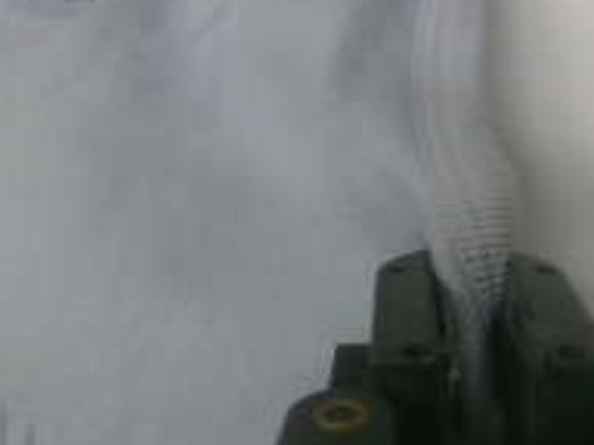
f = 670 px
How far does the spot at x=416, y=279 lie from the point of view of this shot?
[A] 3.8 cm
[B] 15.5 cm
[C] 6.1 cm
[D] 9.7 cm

D

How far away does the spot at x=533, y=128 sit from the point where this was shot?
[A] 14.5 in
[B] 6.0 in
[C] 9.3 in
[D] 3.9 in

B

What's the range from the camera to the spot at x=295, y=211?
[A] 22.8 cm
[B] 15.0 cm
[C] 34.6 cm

B

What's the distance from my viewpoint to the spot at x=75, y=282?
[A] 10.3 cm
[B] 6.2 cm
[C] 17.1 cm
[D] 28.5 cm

C

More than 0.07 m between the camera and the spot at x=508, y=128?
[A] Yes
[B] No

A

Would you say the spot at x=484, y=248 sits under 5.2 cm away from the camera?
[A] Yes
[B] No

B

